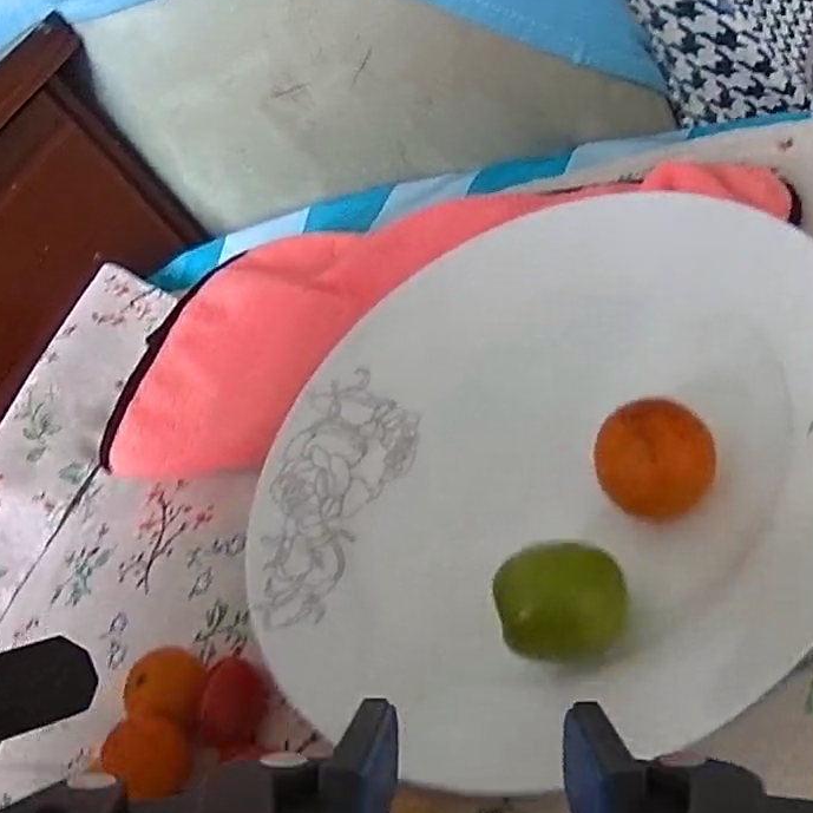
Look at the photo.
Operator: Where would the pink cloth at (x=249, y=313) land, top or bottom, once the image is given a quarter-turn counterclockwise?
Robot: bottom
Operator: Suppose the image were accidentally flipped left-to-right. On which side of centre would the green fruit at (x=562, y=602) then be, right or left?
Robot: left
